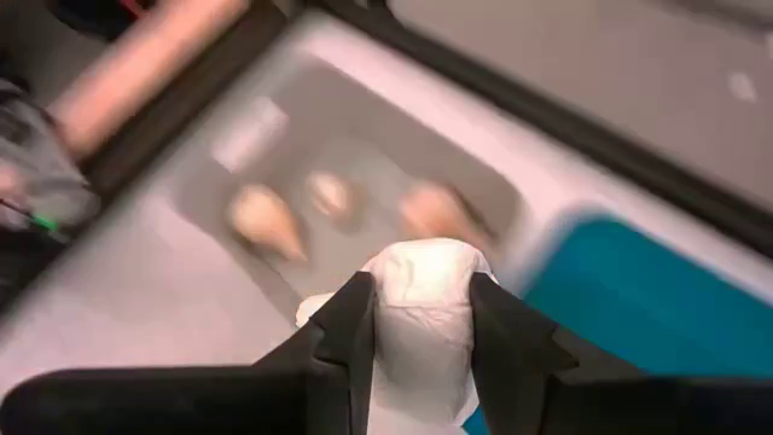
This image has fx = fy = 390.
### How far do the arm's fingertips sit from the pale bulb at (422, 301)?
1.6 centimeters

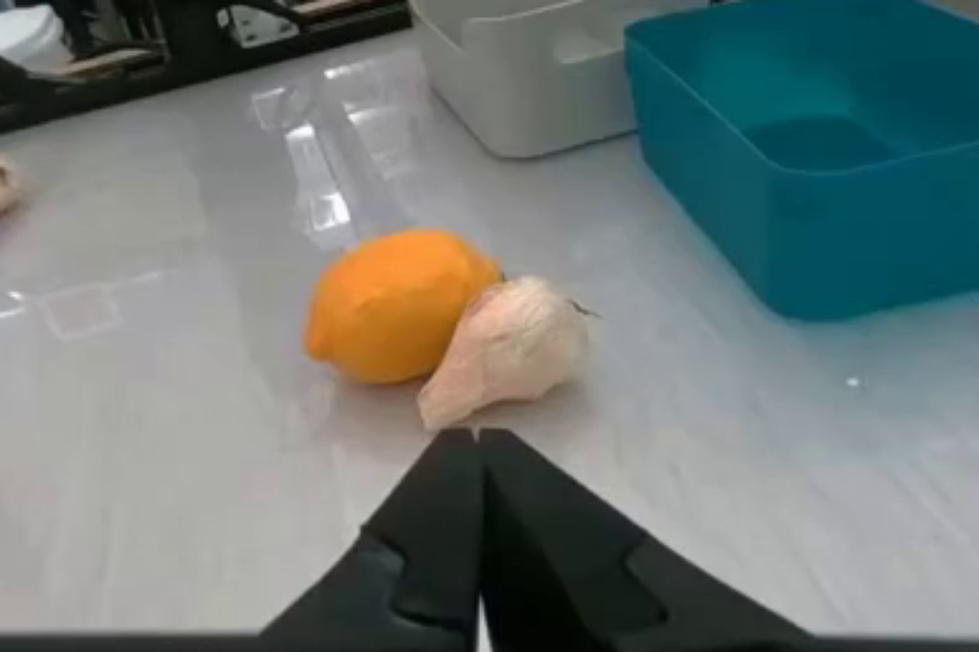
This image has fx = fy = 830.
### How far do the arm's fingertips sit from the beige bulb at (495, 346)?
17.1 centimeters

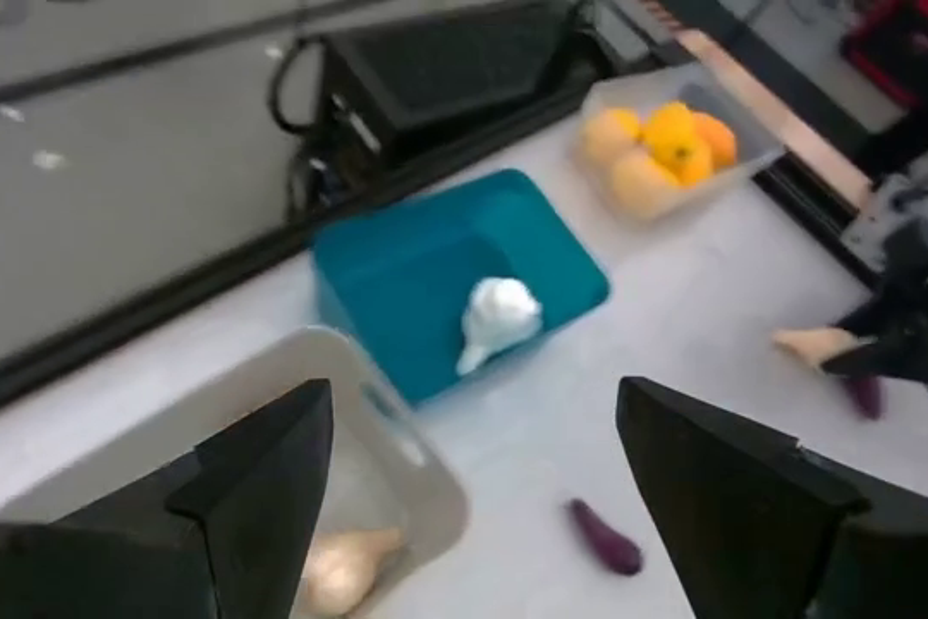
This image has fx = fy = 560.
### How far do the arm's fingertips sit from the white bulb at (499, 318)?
27.3 centimeters

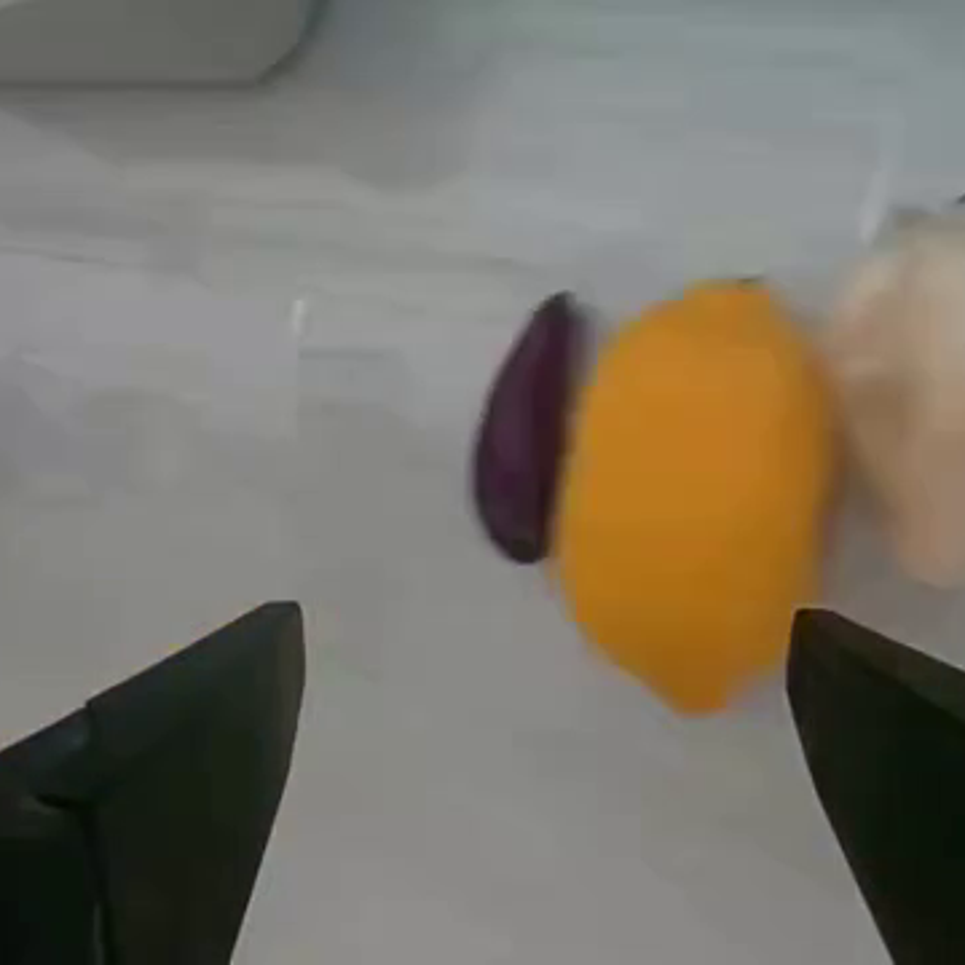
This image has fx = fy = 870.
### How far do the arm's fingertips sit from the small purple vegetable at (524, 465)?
8.8 centimeters

